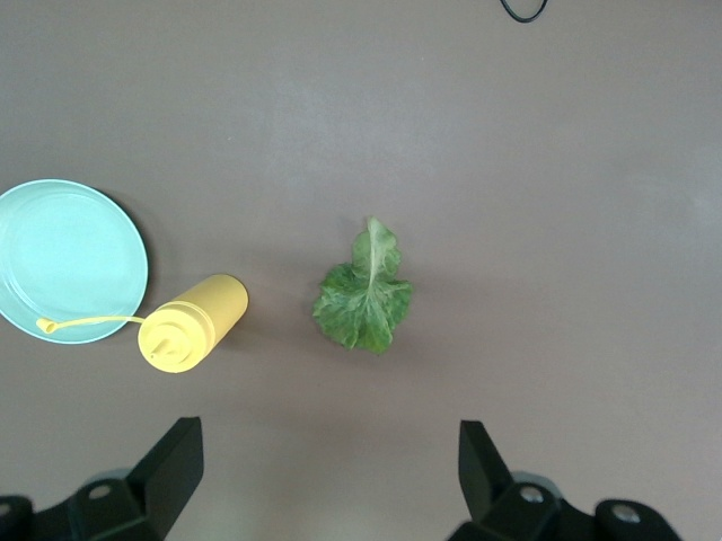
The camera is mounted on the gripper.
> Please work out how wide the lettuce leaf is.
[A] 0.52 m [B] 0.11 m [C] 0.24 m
B
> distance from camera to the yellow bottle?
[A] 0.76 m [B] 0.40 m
B
